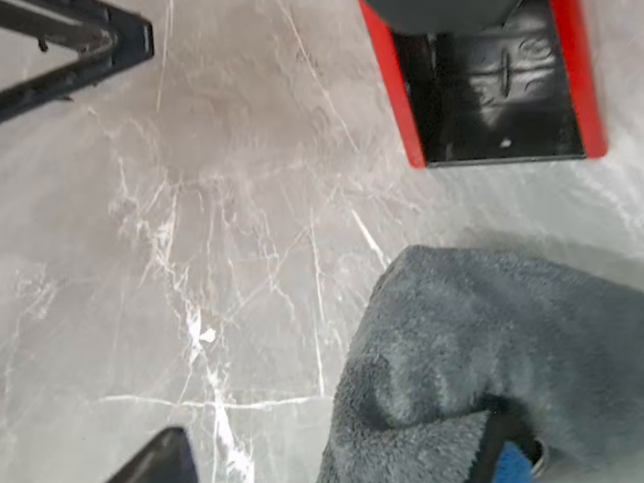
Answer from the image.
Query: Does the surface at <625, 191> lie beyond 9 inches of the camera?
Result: Yes.
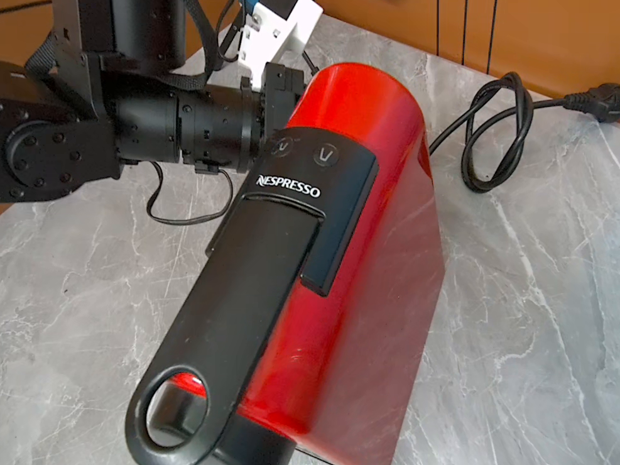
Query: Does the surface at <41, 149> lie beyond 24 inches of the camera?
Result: No.
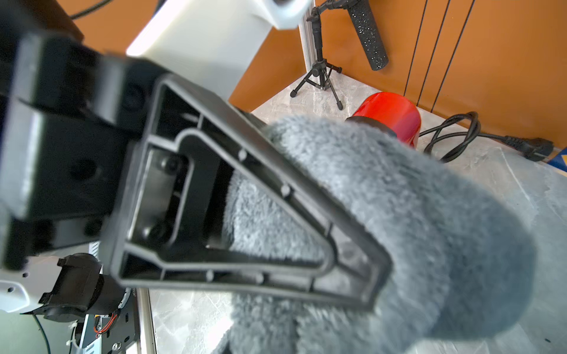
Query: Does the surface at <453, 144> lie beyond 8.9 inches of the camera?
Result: Yes.
